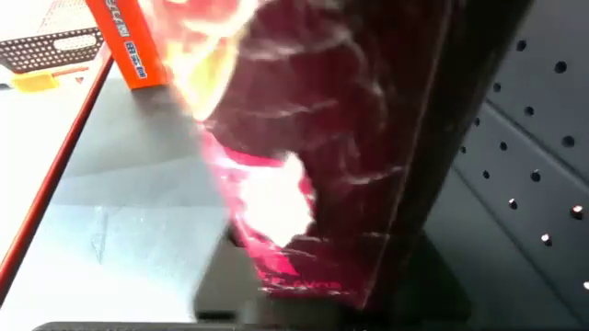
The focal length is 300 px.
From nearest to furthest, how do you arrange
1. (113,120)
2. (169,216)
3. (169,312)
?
(169,312), (169,216), (113,120)

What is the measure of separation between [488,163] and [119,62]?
1.042ft

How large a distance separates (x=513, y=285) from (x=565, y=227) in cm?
4.1

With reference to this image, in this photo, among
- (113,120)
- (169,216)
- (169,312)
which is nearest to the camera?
(169,312)

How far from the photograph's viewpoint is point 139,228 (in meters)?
0.20

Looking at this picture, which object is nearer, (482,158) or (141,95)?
(482,158)

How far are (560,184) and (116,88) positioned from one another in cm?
36.6

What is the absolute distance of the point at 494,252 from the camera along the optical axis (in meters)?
0.18

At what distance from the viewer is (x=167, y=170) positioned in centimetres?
23.4

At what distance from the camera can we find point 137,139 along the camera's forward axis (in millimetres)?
259

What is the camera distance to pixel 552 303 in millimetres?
156

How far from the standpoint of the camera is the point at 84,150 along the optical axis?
25.0 cm

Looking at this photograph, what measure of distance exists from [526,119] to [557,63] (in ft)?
0.10

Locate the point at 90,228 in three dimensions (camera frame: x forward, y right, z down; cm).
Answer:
(19.9, -13.5, 4.2)

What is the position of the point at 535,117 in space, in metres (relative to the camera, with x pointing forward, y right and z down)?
(0.149, 0.120, -0.024)

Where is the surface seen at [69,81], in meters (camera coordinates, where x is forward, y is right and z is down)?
(0.638, -0.476, -0.178)

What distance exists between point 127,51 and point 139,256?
0.648 feet

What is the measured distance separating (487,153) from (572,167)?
0.04 meters

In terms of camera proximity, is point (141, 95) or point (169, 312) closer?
point (169, 312)

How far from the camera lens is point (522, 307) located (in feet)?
0.52

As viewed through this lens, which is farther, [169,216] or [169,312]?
[169,216]

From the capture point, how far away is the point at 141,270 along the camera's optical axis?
7.08 inches

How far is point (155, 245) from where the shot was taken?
0.627ft
